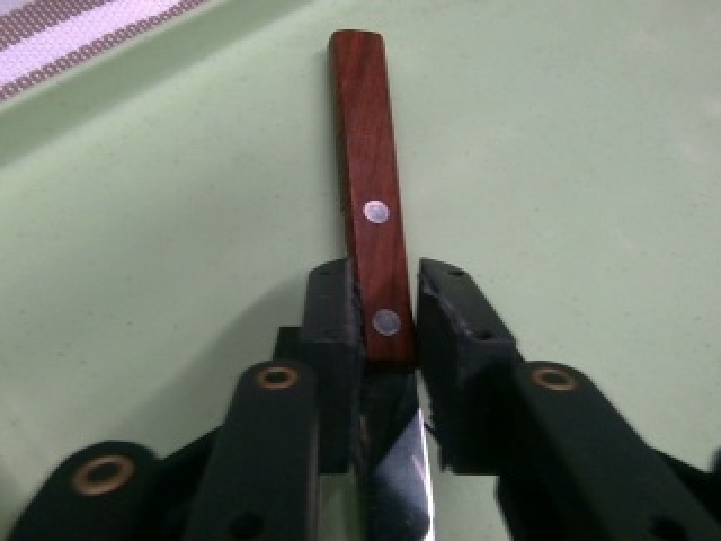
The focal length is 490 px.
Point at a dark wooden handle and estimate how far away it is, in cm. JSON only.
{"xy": [357, 50], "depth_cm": 12.9}
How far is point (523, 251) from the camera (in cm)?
13.2
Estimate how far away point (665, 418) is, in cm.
11.8
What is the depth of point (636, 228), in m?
0.141
